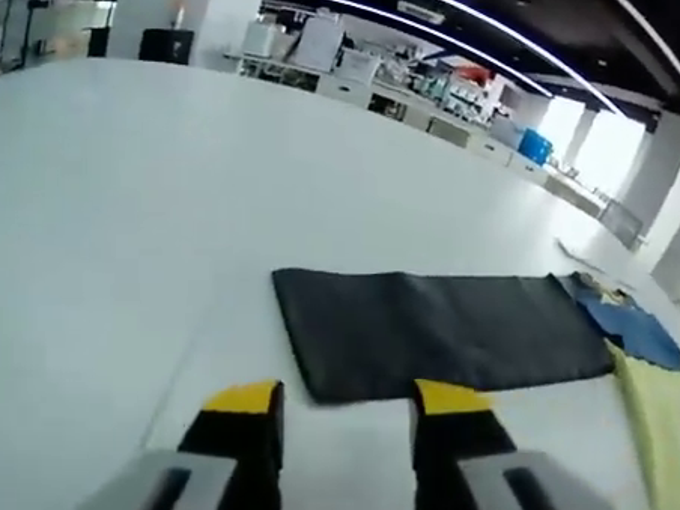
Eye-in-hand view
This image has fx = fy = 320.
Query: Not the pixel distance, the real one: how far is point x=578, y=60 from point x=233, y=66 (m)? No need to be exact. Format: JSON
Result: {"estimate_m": 5.28}
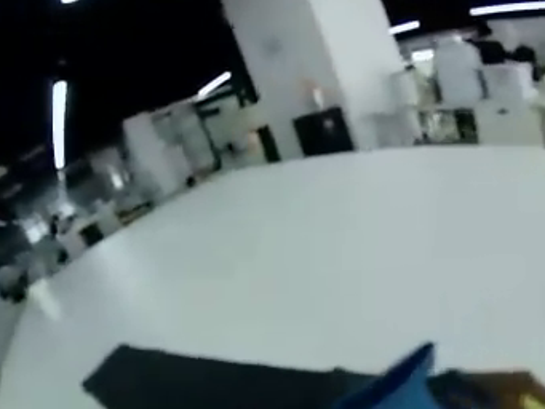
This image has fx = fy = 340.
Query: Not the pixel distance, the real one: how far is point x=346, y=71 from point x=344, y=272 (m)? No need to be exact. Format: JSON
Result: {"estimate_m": 2.48}
